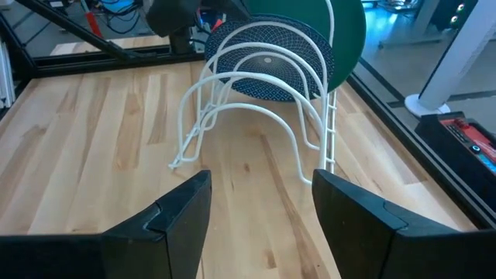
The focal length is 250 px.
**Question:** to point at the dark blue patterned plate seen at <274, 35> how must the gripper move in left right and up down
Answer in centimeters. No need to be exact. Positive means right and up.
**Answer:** [+3, +7]

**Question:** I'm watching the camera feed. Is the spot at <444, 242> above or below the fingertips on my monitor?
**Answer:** below

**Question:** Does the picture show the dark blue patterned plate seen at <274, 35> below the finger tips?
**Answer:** no

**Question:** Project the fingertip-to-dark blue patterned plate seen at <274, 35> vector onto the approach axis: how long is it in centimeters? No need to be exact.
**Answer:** 30

